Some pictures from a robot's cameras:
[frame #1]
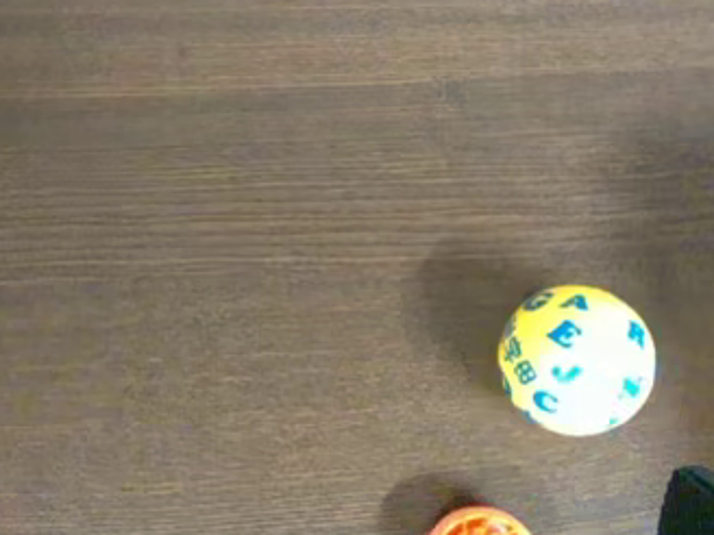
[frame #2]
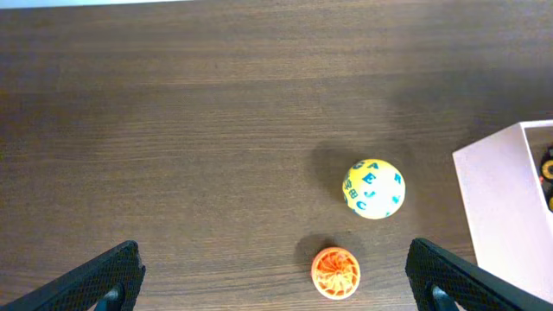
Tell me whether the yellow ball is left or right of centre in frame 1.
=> right
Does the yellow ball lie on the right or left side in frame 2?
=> right
